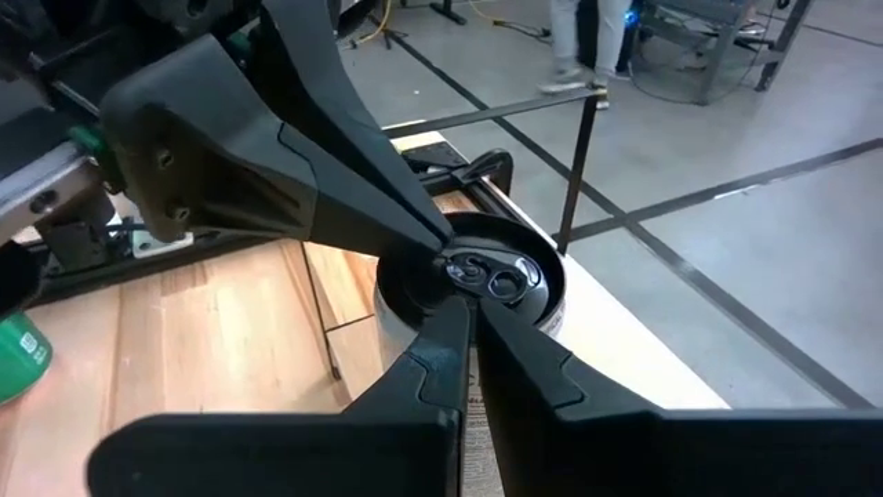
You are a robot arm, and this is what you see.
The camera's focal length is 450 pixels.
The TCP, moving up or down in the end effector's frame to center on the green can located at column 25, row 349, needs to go 12cm down.
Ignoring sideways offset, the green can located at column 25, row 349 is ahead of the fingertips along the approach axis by 17cm.
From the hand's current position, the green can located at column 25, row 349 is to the left.
